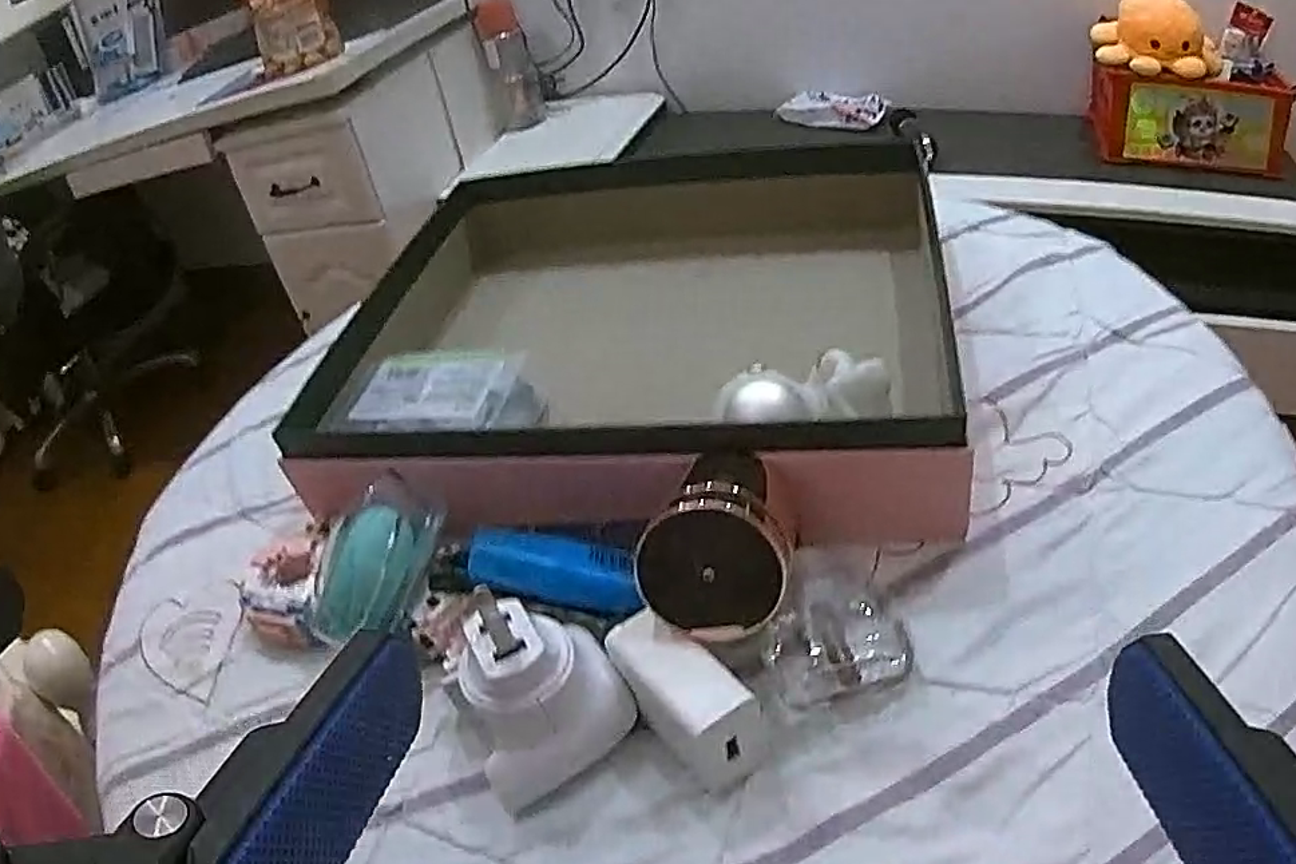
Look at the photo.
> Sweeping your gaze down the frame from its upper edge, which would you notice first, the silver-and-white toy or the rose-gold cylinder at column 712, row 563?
The silver-and-white toy.
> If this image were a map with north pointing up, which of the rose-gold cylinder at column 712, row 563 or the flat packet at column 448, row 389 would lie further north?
The flat packet.
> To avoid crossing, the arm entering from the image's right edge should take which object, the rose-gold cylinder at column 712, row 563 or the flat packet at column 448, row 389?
The rose-gold cylinder.
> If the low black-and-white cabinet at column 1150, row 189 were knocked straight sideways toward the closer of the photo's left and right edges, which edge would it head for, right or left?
Right.
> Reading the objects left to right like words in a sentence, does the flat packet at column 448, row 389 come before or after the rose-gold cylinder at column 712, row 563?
Before.
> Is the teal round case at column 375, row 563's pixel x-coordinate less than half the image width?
Yes.
